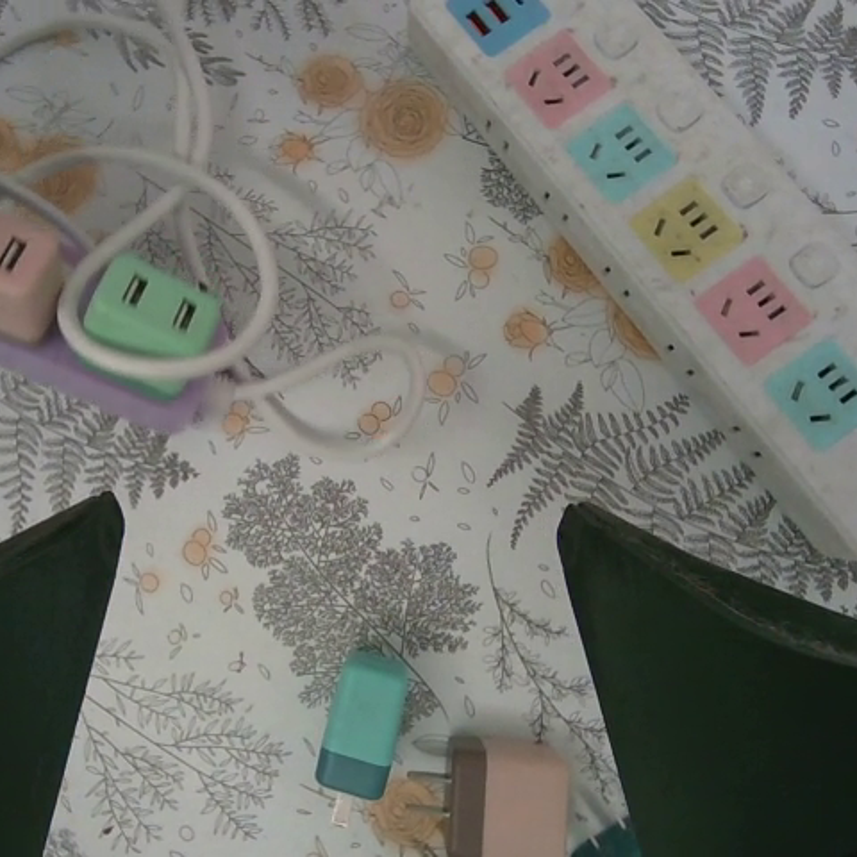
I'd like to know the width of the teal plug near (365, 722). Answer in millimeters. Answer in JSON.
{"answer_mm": 26}

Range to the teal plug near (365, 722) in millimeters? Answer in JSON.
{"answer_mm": 258}

